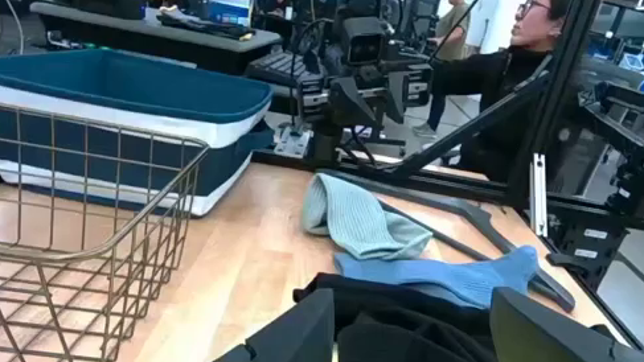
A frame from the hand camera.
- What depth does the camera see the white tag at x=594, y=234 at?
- 81.7 cm.
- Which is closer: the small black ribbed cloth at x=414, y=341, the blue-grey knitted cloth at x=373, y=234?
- Pretty sure it's the small black ribbed cloth.
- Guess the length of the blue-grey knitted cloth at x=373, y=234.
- Somewhere around 15.9 cm.
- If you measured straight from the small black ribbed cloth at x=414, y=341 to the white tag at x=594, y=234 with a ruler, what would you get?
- Best guess: 72.9 cm.
